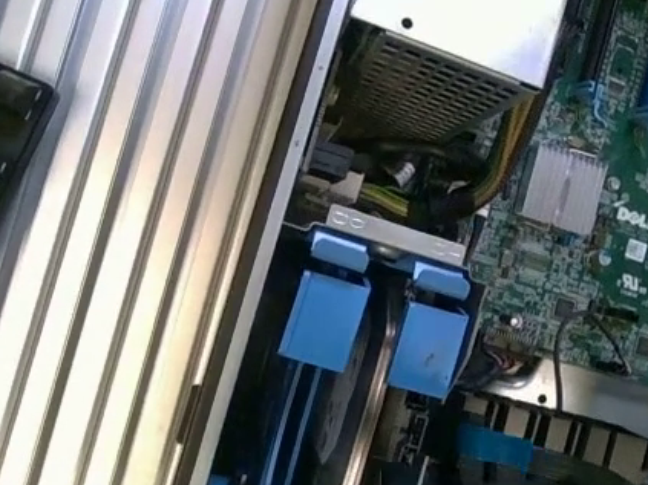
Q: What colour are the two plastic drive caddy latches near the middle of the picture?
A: Blue
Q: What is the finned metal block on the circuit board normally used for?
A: Cooling
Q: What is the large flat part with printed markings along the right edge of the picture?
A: A green circuit board
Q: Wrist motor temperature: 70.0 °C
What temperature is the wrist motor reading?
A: The wrist motor is reading 70.0 °C.
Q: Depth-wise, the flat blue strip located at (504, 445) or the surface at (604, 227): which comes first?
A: flat blue strip located at (504, 445)
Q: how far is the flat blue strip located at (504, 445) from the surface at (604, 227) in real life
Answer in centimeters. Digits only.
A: 16
